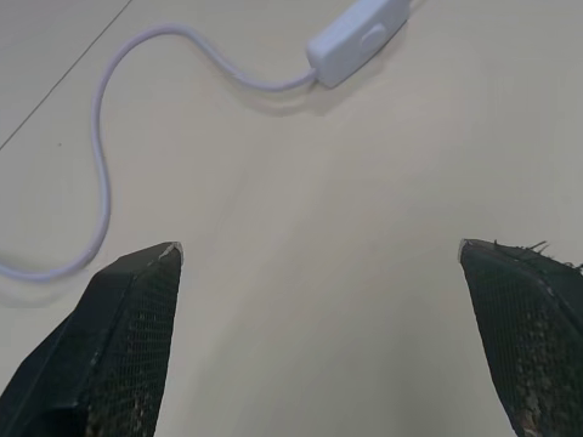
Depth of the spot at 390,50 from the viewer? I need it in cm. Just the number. 23.6
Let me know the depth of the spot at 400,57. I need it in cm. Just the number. 23.3
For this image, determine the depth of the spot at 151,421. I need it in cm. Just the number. 7.9
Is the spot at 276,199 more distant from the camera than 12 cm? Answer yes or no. Yes
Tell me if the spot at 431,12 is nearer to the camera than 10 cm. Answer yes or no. No
